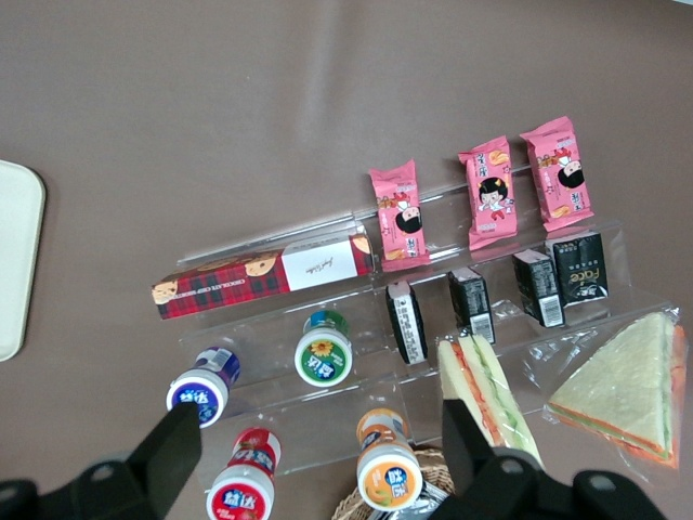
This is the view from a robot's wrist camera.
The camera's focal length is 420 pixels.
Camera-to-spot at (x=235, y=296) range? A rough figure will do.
The depth is 448 millimetres.

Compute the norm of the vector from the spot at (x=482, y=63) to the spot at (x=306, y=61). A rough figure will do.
About 219 millimetres, straight-line.

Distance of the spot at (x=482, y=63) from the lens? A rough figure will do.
The camera is 519 millimetres from the spot at (x=482, y=63).

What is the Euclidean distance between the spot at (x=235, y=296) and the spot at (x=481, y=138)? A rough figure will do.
About 361 millimetres, straight-line.

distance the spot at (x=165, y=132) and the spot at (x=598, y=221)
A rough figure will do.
Approximately 577 millimetres.

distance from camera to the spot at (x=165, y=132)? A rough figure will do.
I'd estimate 525 millimetres.

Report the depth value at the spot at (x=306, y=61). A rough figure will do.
Somewhere near 515 millimetres.

